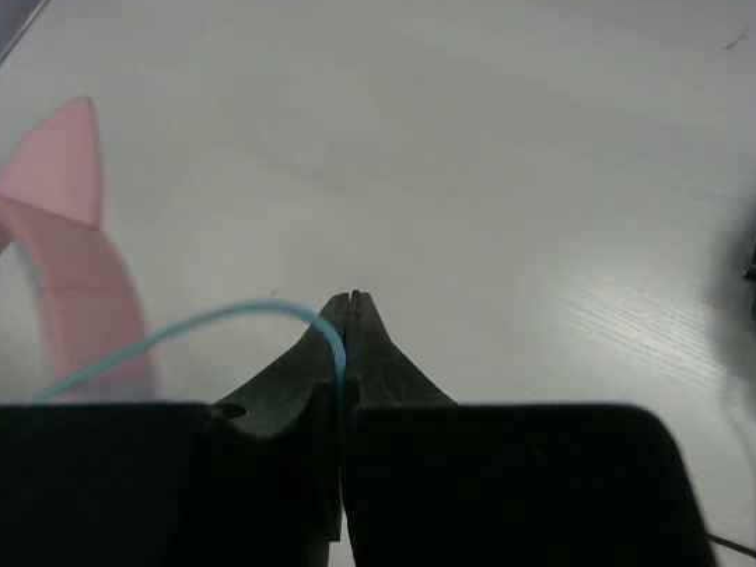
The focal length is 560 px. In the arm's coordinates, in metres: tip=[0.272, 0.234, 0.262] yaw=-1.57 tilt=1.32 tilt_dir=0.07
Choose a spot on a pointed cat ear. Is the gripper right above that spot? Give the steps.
Pointed cat ear: pixel (52, 174)
Spot straight below the gripper: (455, 413)
Offset right in the image ~ -0.102 m
Offset up in the image ~ 0.051 m
Image right, in the arm's axes = (cos(yaw), sin(yaw)) = (cos(-1.57), sin(-1.57)) = (0.001, -1.000)
Image up, in the arm's axes = (-sin(yaw), cos(yaw)) = (1.000, 0.001)
Move = offset right * image right + offset up * image up = -0.102 * (0.001, -1.000) + 0.051 * (1.000, 0.001) = (0.051, 0.102) m
New position = tip + move = (0.272, 0.234) + (0.051, 0.102) = (0.323, 0.336) m
Distance to move = sqrt(0.051**2 + 0.102**2) = 0.114 m
Lined up (within 0.02 m)? 0.114 >= 0.02, so no
